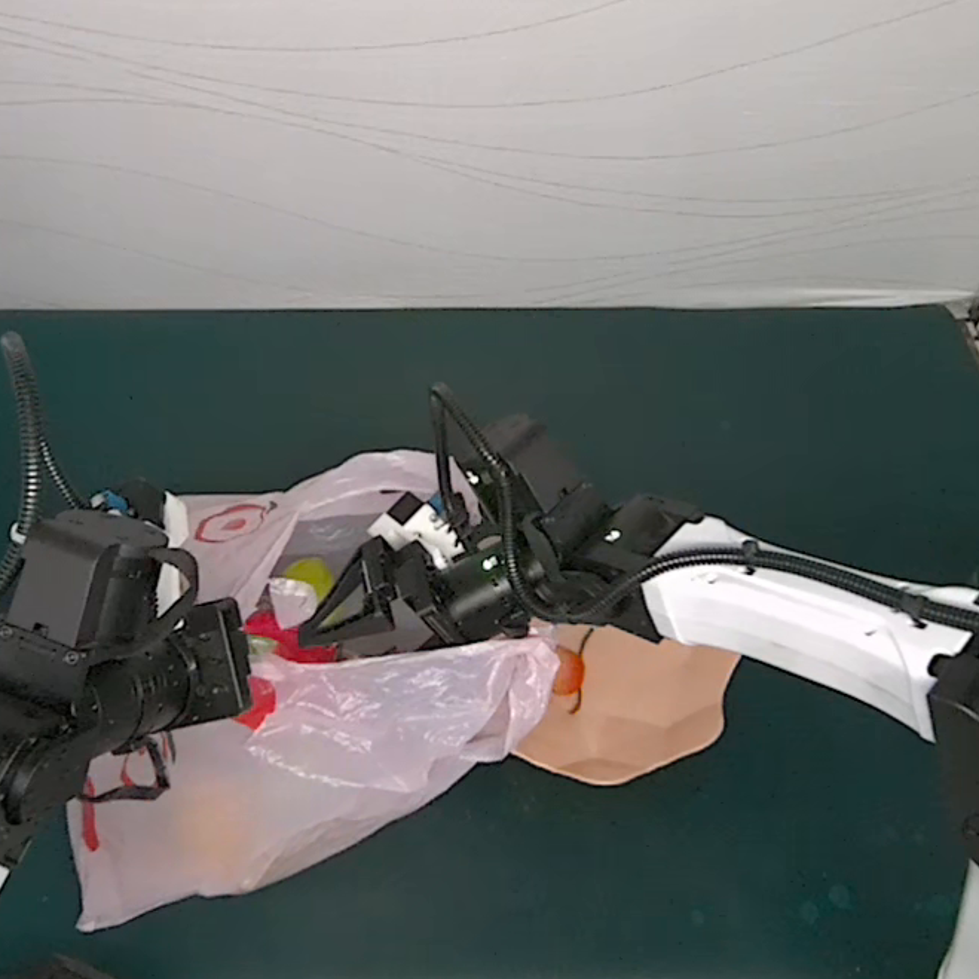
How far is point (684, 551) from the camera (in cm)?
63.3
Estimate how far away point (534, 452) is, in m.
0.684
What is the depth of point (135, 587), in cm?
53.7
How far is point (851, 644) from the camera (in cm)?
53.5
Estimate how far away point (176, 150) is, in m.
1.108
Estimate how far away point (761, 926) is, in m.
0.823
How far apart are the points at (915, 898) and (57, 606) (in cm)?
69.3
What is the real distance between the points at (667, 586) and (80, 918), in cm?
52.1
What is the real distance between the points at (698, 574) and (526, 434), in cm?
14.7
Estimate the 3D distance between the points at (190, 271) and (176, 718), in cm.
71.9
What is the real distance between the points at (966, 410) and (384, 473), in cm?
71.1
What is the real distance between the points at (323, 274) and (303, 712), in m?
0.628
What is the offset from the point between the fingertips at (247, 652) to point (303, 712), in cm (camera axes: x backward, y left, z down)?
2.0, -4.0, 3.4
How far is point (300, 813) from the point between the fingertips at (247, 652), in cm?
10.9
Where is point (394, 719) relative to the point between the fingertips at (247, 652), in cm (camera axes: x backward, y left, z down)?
2.2, -9.9, 3.9
